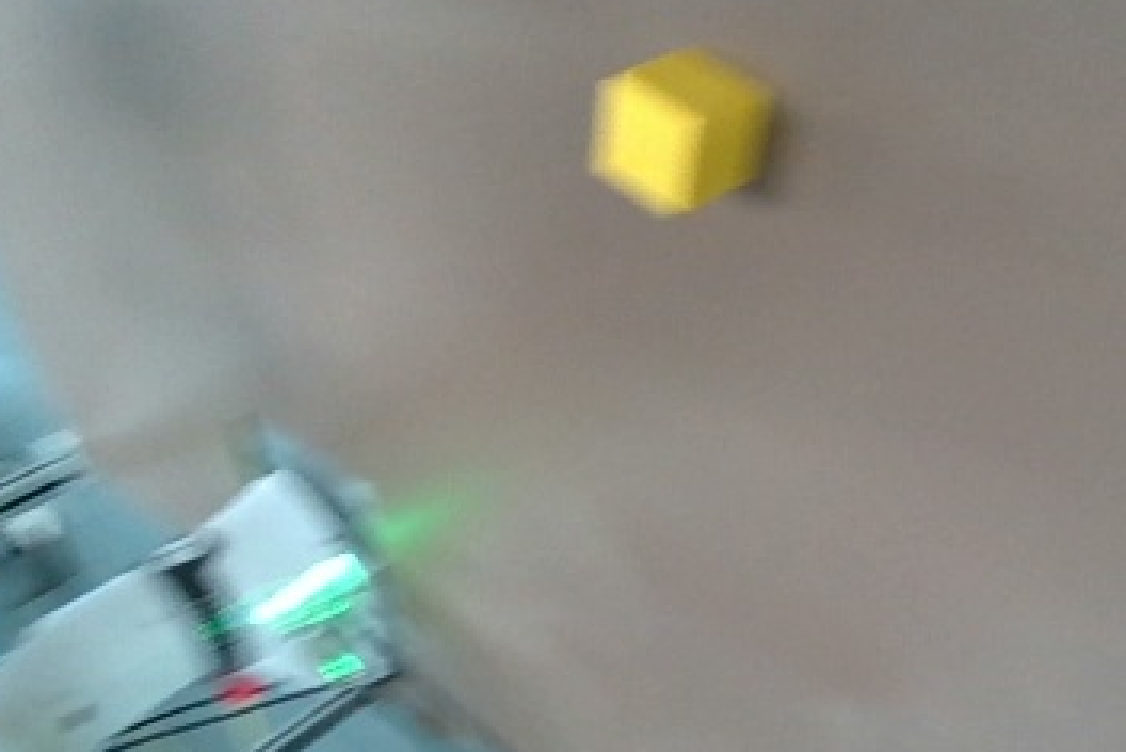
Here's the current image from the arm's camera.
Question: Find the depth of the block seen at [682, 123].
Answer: 0.51 m

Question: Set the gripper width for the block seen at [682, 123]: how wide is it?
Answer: 0.08 m

